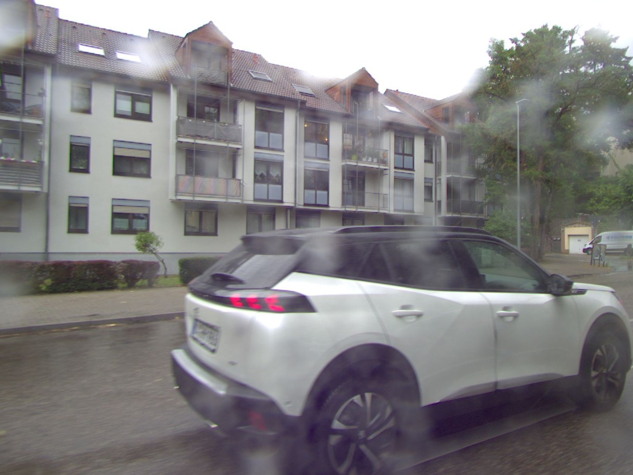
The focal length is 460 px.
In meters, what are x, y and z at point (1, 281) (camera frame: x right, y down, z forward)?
(-8.17, 1.10, 11.94)

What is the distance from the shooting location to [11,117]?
18.6 meters

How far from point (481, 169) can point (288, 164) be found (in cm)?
1395

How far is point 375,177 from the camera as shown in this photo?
30.2 meters

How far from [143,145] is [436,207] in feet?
66.7

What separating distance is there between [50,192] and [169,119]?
6.16 meters

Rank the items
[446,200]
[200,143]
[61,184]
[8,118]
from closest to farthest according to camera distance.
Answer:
[8,118], [61,184], [200,143], [446,200]

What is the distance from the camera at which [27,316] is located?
8879 mm

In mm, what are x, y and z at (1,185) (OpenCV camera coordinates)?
(-12671, -2016, 18481)

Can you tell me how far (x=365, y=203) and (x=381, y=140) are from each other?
14.5ft

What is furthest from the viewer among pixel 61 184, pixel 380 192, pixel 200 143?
pixel 380 192

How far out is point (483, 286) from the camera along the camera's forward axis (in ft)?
10.8

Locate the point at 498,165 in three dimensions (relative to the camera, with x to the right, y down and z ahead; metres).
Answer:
(11.94, -4.51, 30.12)

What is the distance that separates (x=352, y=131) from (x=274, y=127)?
342 inches

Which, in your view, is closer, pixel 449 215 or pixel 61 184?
pixel 61 184

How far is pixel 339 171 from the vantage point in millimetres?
29273

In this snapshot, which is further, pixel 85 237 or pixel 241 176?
pixel 241 176

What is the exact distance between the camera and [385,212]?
31141 millimetres

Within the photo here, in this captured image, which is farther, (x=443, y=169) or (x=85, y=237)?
(x=443, y=169)

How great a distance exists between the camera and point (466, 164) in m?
30.9

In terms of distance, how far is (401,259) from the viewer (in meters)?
2.97

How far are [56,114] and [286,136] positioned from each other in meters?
11.1

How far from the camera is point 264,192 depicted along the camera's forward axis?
971 inches
